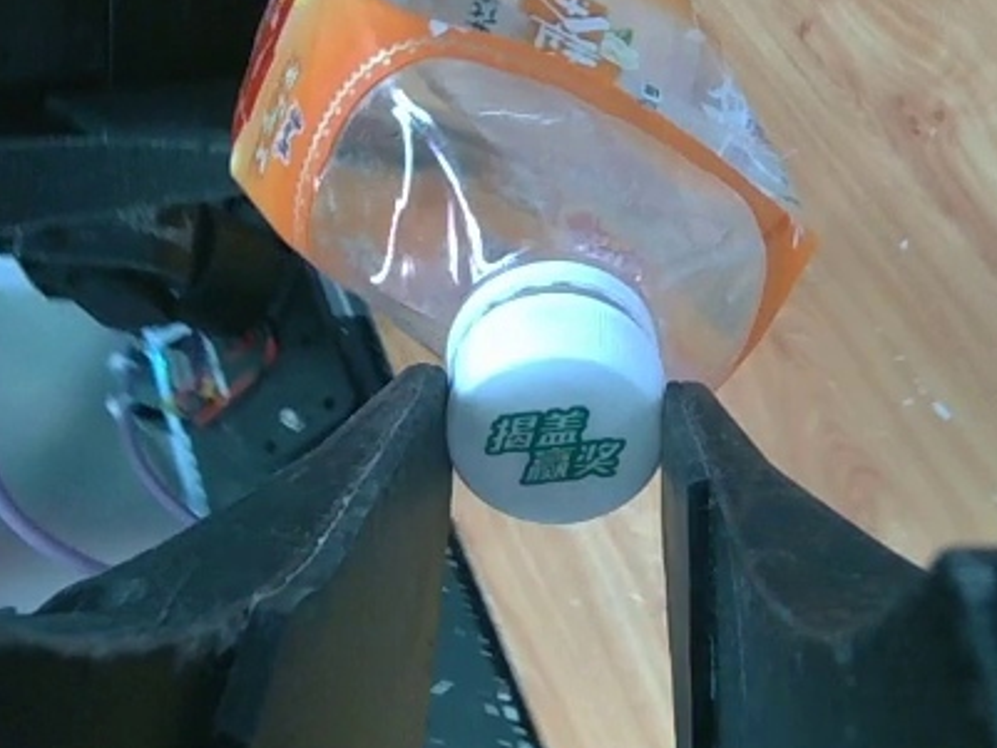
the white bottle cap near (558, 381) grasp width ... 1.1 inches
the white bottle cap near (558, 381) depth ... 5.3 inches
